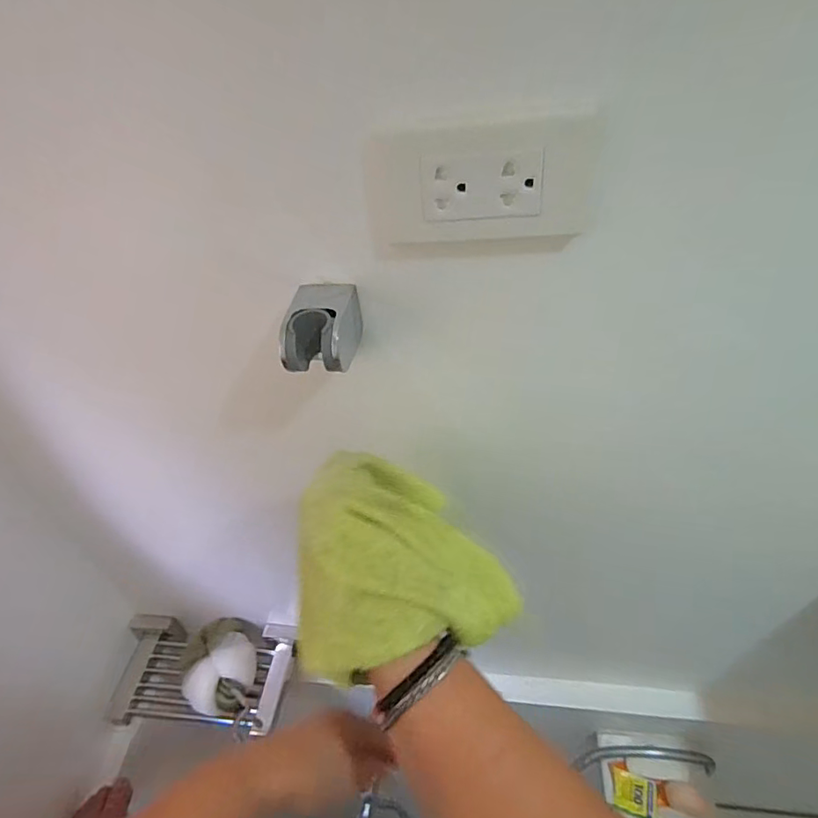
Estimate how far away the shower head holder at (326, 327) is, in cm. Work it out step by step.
Endpoints: (329, 283), (329, 372)
Real span ≈ 6.1 cm
Span in pixels = 372 − 283 = 89 px
Focal length ≈ 520 px
Distance = focal length × real span ÷ span in pixels = 520 × 6.1 ÷ 89 = 35.6 cm
